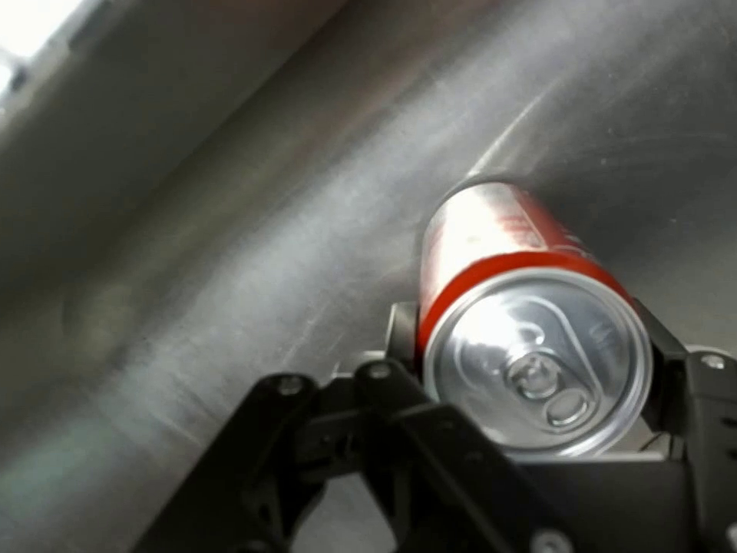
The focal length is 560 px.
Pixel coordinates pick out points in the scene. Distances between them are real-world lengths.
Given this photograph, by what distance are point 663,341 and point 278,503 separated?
3.83 inches

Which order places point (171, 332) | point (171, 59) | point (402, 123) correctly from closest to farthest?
point (171, 59)
point (402, 123)
point (171, 332)

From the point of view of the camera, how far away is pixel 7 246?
151mm

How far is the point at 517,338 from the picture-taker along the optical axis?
13.1 cm

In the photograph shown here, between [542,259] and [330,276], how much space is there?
0.128 meters

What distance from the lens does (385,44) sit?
0.686ft

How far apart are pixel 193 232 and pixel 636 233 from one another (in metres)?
0.182

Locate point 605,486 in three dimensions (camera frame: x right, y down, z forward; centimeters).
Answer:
(3.8, 3.4, 8.9)

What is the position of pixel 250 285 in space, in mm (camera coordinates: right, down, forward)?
(-51, 4, 248)

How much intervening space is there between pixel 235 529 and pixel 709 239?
214mm

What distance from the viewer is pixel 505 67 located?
207 millimetres

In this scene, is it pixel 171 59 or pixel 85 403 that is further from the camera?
pixel 85 403

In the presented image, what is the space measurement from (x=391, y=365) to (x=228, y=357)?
0.151m

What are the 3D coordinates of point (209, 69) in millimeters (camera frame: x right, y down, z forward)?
(-41, -53, 149)

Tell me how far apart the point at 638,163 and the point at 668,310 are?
2.58 inches

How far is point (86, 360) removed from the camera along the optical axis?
0.235 metres

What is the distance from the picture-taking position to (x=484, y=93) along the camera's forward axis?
211mm

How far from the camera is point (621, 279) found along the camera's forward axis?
229mm

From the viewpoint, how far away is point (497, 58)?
0.207 meters

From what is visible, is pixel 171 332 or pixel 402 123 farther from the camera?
pixel 171 332

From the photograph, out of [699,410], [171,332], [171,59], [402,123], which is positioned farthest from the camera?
[171,332]

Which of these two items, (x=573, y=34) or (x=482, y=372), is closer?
(x=482, y=372)

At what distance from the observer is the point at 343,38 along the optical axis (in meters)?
0.208
